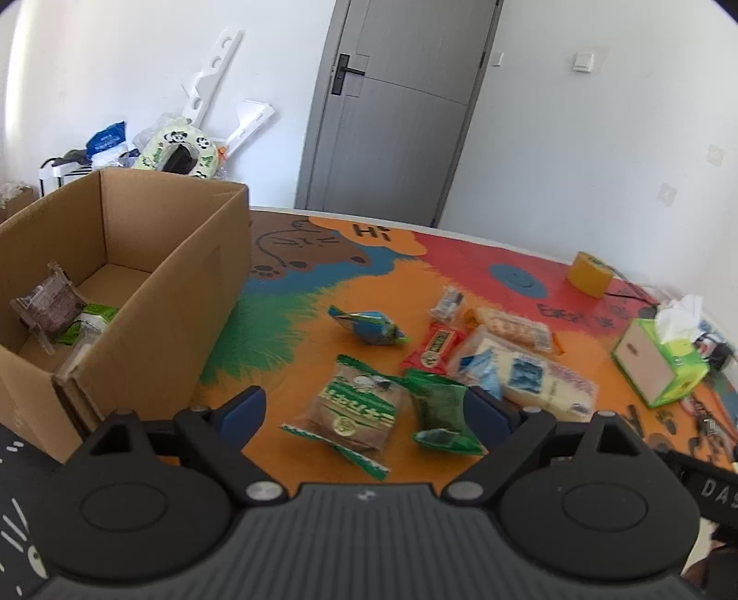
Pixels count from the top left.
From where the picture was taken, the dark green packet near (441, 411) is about 7.6 in away.
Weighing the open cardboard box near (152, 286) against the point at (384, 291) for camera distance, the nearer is the open cardboard box near (152, 286).
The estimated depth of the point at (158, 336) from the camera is 5.0 in.
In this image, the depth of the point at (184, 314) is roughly 6.0 in.
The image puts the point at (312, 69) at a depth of 54.9 in.
